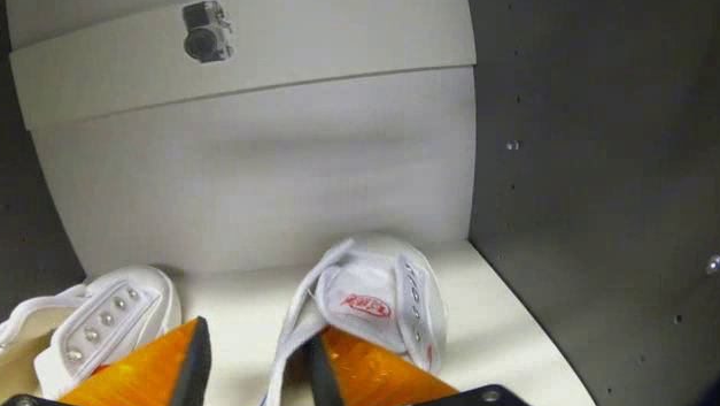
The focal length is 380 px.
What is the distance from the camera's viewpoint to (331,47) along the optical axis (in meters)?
0.23

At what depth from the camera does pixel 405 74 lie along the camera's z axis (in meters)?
0.25

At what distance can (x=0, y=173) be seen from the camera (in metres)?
0.17

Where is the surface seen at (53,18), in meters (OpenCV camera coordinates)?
(-0.216, -0.155, 0.175)

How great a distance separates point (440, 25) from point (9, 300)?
38.3 centimetres

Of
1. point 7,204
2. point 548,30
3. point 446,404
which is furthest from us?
point 7,204

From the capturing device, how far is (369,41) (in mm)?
234

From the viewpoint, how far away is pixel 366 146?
10.47 inches

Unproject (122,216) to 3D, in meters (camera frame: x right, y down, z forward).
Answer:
(-0.185, 0.017, 0.254)

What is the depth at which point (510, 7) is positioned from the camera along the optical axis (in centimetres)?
17.8

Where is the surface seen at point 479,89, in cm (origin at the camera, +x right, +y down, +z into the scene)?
(9.1, -8.9, 25.2)

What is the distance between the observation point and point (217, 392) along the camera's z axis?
18.0 cm

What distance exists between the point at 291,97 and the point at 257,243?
0.13 metres

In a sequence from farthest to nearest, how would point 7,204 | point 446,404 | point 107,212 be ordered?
1. point 107,212
2. point 7,204
3. point 446,404

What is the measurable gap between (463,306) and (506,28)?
0.20m

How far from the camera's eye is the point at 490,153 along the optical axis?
0.26 meters

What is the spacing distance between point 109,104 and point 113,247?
0.465 ft

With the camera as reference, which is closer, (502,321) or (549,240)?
(549,240)

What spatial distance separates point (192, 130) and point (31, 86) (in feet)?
0.47

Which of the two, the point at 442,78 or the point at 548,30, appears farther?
the point at 442,78

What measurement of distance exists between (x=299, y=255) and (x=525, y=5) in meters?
0.26

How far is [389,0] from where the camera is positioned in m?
0.23

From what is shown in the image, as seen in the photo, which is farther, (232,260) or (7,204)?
(232,260)
